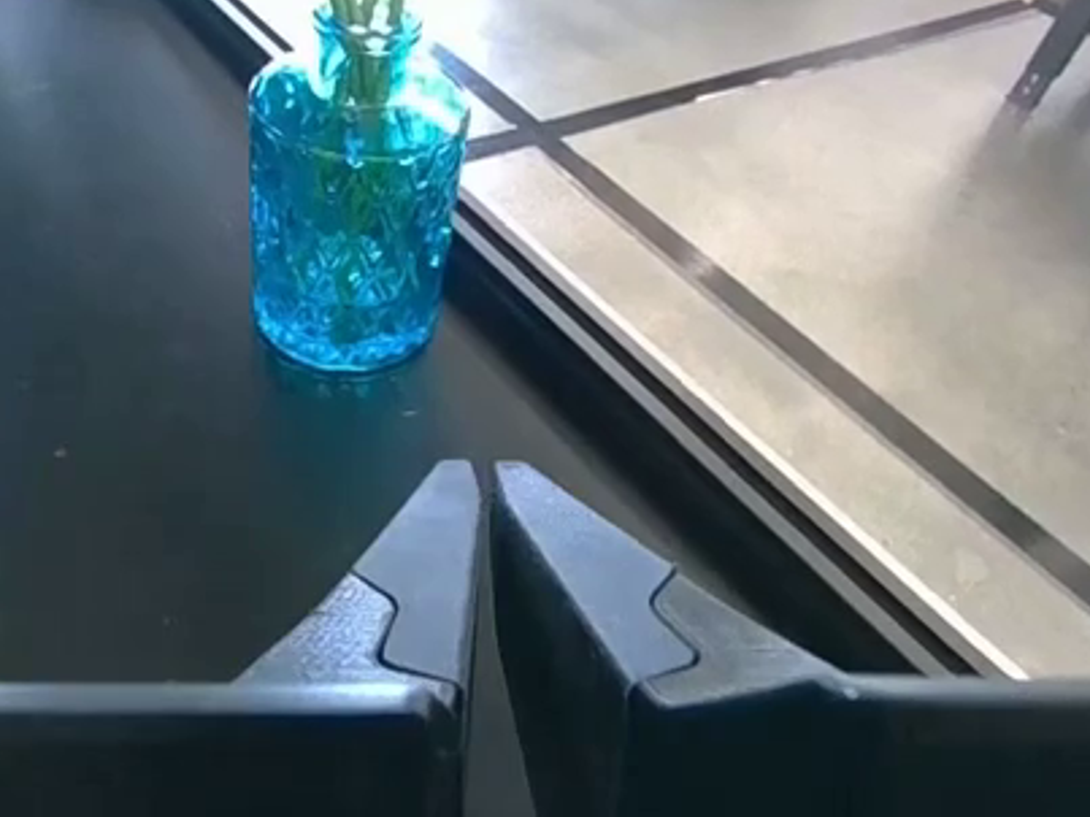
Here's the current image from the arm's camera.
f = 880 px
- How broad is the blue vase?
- Approximately 2.3 inches.
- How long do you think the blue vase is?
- I make the blue vase about 4.1 inches.
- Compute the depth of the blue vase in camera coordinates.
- Estimated at 9.8 inches.
